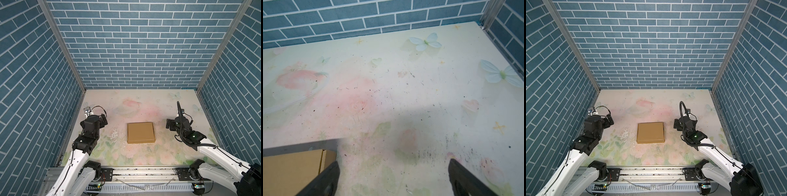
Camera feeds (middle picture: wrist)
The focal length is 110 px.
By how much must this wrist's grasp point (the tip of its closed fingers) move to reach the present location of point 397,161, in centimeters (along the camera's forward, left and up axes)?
(12.9, -1.0, -6.8)

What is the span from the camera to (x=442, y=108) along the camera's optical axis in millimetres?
274

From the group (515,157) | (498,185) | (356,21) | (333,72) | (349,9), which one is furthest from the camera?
(356,21)

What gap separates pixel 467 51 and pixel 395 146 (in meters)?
0.36

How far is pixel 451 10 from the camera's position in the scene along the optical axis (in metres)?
0.44

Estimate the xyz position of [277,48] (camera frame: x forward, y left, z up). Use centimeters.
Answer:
(46.6, 48.4, 19.2)

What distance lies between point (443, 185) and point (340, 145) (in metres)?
0.22

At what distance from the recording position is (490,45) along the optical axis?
373 mm

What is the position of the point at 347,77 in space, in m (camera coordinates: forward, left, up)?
(0.351, 0.145, 0.059)

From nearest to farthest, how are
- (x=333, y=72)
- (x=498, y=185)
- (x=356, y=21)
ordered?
(x=498, y=185)
(x=333, y=72)
(x=356, y=21)

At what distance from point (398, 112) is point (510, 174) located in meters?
0.24

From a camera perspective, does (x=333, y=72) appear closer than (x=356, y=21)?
Yes

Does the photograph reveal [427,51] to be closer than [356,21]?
Yes

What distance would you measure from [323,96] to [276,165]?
172 millimetres

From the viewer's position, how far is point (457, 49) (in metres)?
0.38

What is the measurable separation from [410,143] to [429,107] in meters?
0.10

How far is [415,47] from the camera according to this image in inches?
15.65

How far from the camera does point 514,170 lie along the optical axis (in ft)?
0.66

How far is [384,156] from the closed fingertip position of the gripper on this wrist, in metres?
0.15

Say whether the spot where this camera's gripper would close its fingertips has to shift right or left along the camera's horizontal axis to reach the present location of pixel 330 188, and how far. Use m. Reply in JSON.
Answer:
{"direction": "left", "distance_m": 0.044}

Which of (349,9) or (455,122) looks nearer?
(455,122)

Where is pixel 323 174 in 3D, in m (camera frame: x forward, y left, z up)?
(0.074, 0.049, -0.050)

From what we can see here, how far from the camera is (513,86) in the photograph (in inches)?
11.44

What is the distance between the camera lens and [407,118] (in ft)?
0.87

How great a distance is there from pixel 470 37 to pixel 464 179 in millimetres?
475

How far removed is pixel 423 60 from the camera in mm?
362

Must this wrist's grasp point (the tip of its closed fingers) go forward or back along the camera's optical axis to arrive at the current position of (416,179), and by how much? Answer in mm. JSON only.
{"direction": "forward", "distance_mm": 112}
